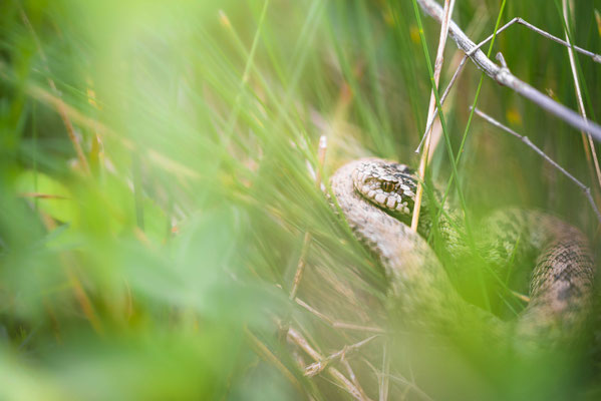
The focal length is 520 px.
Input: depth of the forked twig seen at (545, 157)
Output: 17.3 centimeters
